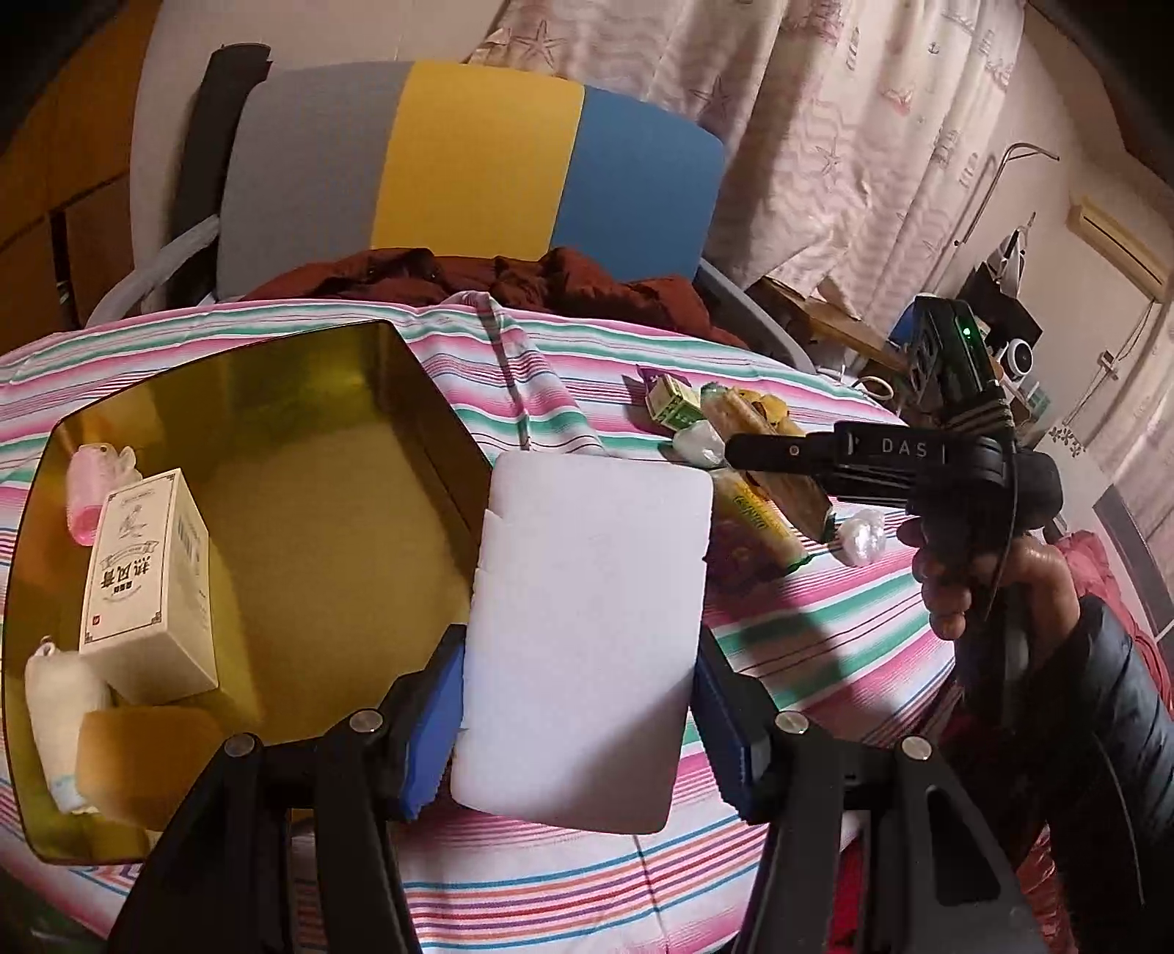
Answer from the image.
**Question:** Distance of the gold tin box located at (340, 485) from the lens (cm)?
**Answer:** About 24.3 centimeters

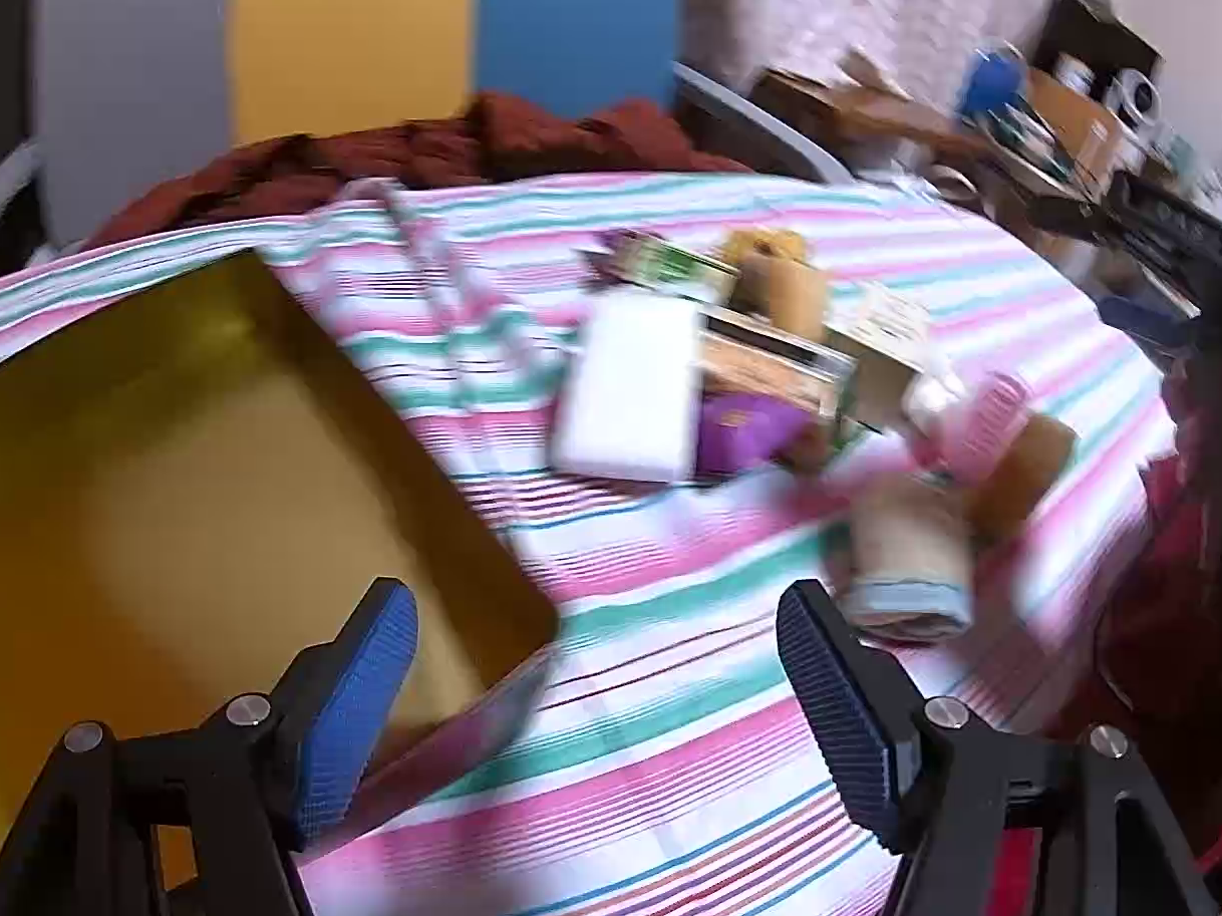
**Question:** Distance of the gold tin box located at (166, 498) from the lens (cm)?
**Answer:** About 23.8 centimeters

